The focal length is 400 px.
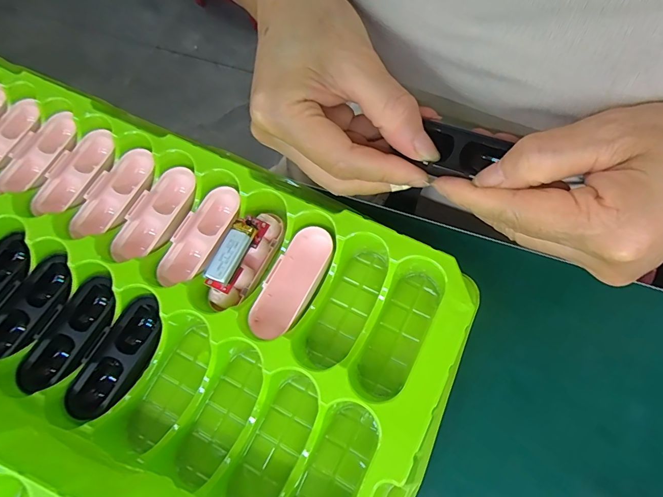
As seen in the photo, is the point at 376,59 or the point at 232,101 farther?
the point at 232,101

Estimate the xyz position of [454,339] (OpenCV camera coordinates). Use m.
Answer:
(0.057, 0.042, 0.181)

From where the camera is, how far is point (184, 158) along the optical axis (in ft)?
0.822

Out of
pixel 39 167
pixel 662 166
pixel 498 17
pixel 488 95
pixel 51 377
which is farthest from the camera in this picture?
pixel 39 167

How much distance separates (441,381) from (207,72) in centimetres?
141.3

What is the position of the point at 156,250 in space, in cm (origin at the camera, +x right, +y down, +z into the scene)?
(-9.7, 0.1, 23.7)

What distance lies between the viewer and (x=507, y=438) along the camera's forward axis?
0.192m

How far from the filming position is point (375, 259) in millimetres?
227

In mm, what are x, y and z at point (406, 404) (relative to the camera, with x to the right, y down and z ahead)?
(34, 69, 175)

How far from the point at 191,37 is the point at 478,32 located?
1492mm

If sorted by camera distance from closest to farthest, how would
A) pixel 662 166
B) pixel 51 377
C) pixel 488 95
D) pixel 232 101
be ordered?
pixel 662 166 → pixel 488 95 → pixel 51 377 → pixel 232 101

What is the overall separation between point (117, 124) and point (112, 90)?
123.4cm

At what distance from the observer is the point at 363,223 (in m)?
0.210

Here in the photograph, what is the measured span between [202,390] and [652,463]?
22.1cm

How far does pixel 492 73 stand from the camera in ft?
0.591

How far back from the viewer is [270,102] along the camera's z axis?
177 millimetres

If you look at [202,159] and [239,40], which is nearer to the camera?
[202,159]

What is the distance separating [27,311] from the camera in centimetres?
23.5

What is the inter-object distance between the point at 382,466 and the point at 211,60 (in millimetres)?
1470

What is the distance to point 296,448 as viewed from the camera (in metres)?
0.200

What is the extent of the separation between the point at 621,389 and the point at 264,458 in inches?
7.13

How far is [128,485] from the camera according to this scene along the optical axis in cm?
17.0

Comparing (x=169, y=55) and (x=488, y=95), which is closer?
(x=488, y=95)
